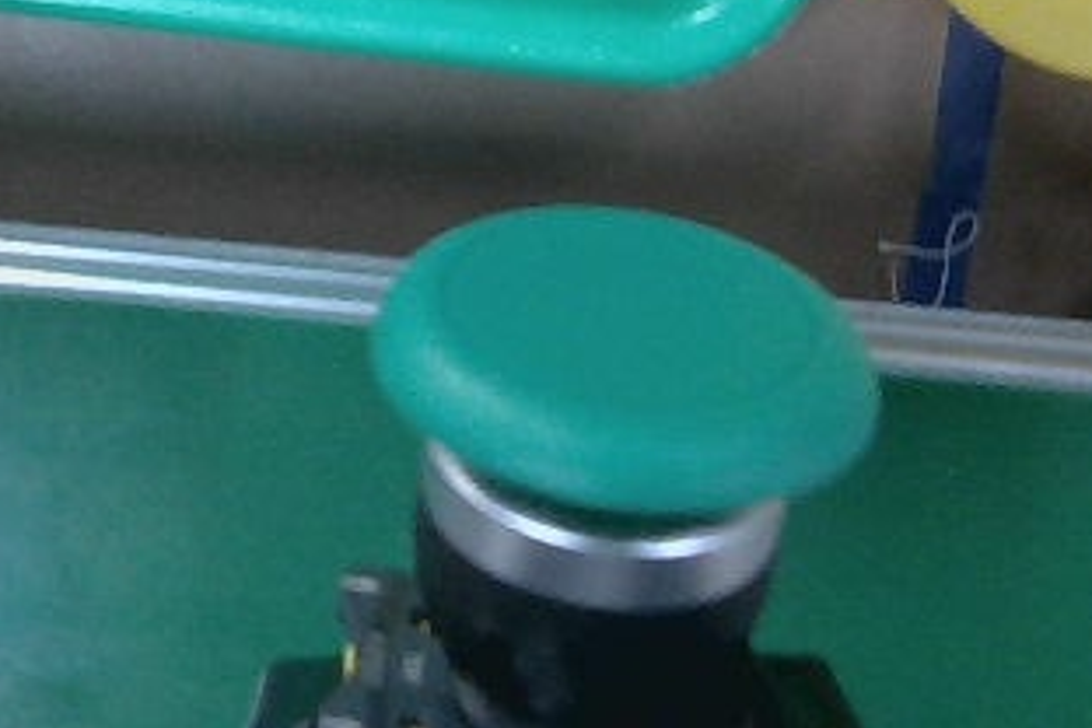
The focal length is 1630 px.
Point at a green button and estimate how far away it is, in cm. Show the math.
Location: (614, 362)
Edge pixels: (376, 360), (866, 360)
Apparent span = 866 - 376 = 490 px
Real span ≈ 4.0 cm
Depth = focal length × real span / apparent span = 1630 × 4.0 / 490 = 13.3 cm
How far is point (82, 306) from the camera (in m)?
0.224
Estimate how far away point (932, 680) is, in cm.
22.4
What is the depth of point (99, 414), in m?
0.228
